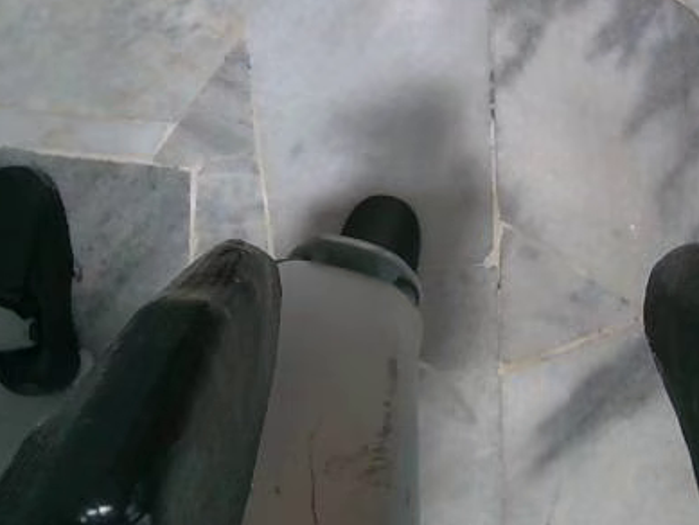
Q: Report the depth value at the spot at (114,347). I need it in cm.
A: The camera is 7.2 cm from the spot at (114,347).
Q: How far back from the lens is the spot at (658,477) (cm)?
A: The depth is 63.7 cm.
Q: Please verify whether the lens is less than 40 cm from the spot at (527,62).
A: no
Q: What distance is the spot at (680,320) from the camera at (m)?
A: Estimated at 0.089 m.
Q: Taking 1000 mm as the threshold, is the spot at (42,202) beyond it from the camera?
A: no
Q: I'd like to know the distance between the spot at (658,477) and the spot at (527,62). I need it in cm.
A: Roughly 38.2 cm.
